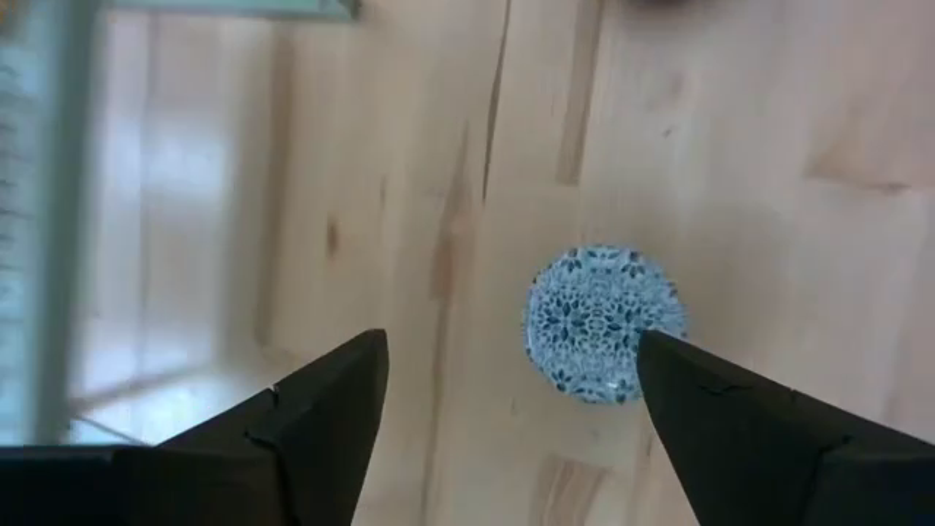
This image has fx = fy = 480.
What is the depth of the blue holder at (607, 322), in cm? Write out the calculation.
True size ≈ 7.2 cm
Opposite edges: (551, 381), (647, 260)
Apparent size = √((647 − 551)² + (381 − 260)²) = 154 px
Depth = focal length × true size / apparent size = 480 × 7.2 / 154 = 22.4 cm
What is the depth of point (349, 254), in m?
0.30
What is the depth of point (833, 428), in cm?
6.3
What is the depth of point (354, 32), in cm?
29.9
